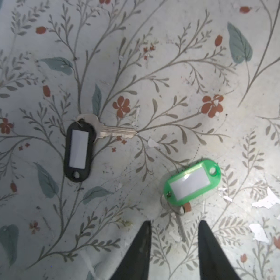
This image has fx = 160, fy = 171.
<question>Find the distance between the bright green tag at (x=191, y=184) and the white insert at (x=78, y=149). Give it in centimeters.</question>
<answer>9.8 cm.</answer>
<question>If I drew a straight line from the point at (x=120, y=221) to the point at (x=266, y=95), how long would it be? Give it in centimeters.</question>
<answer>15.5 cm.</answer>
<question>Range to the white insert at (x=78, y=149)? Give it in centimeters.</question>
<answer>14.6 cm.</answer>
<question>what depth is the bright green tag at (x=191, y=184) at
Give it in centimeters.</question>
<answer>12.0 cm.</answer>
